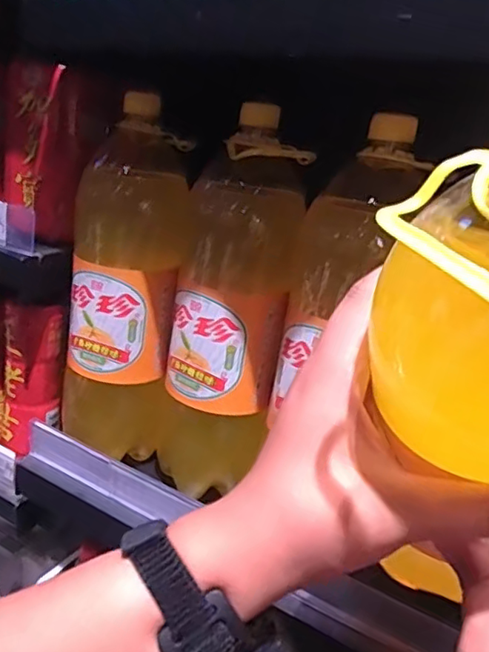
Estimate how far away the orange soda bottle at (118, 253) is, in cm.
55.0
